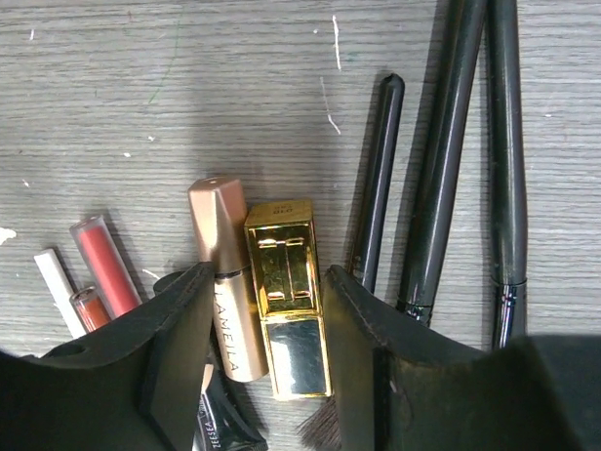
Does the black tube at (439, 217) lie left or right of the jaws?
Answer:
right
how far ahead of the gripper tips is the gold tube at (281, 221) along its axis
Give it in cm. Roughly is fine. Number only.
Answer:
1
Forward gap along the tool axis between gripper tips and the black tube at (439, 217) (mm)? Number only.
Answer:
12
